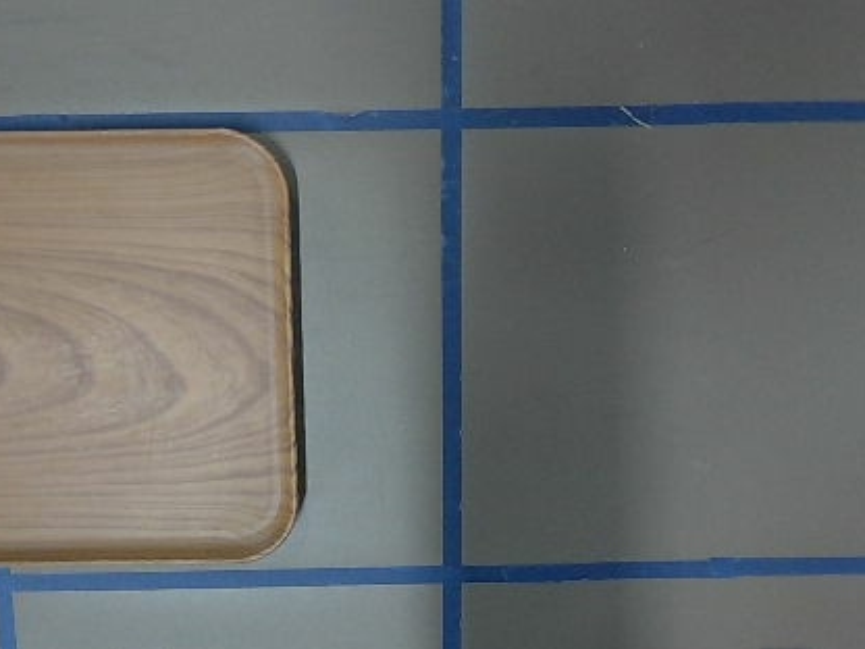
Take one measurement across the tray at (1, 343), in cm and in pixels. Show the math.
Actual size ≈ 22.4 cm
Edges: (0, 135), (3, 561)
Apparent size = √((3 - 0)² + (561 - 135)²) = 426 px
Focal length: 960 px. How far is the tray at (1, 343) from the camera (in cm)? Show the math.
Depth = focal length × actual size / apparent size = 960 × 22.4 / 426 = 50.5 cm
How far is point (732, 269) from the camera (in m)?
0.492
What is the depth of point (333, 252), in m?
0.488
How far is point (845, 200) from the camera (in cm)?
48.7
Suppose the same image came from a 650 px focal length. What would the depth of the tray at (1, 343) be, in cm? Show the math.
Depth = focal length × actual size / apparent size = 650 × 22.4 / 426 = 34.2 cm
